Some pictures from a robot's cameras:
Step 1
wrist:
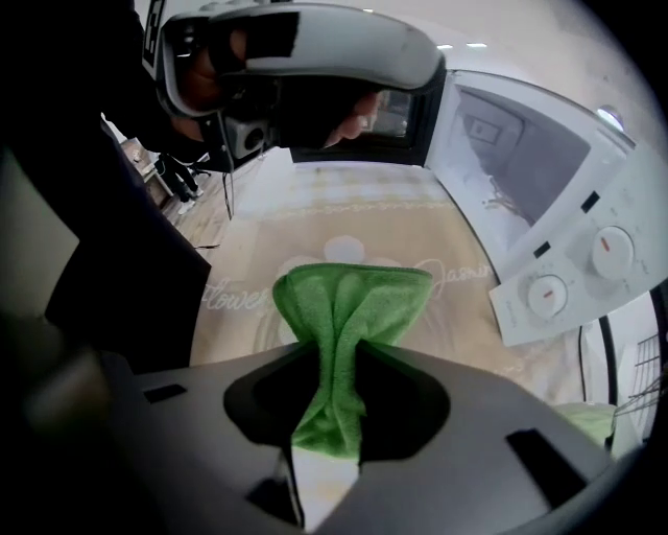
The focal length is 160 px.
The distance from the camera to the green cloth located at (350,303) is 11 cm.
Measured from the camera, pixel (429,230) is 25 cm away.
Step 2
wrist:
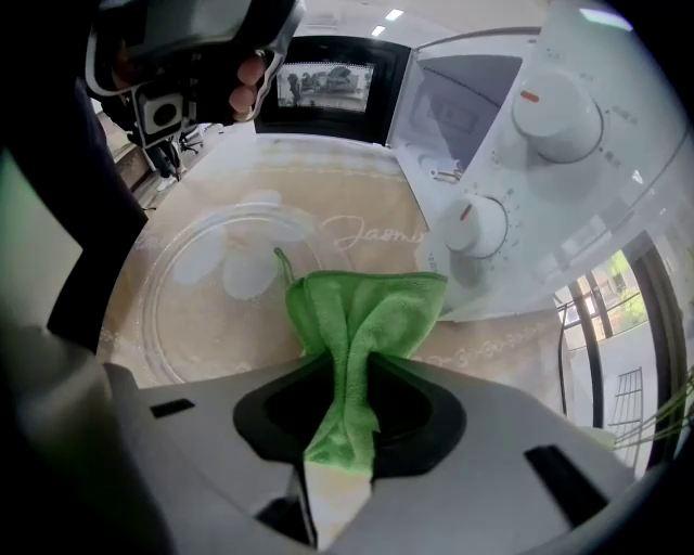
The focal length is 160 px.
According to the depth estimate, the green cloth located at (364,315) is 11 cm from the camera.
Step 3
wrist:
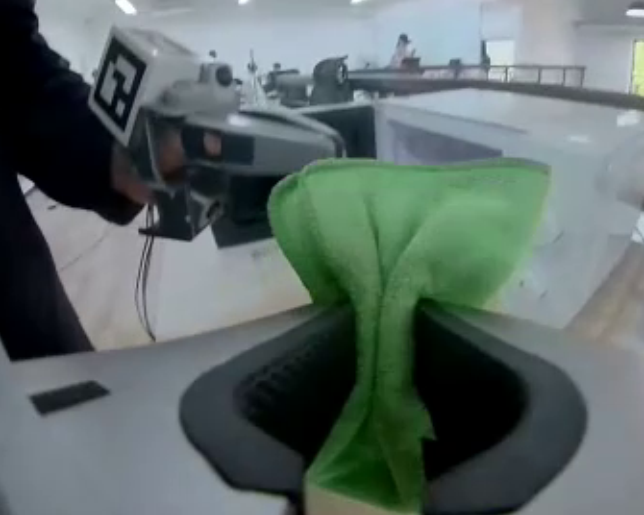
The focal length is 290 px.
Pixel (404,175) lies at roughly 11 cm from the camera.
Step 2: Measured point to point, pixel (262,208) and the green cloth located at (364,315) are 20 cm apart.
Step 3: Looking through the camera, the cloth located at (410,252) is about 11 cm away.
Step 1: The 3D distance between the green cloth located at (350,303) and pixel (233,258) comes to 23 cm.
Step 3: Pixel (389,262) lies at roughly 11 cm from the camera.
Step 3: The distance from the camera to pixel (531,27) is 276 cm.
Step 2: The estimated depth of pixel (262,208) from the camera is 20 cm.
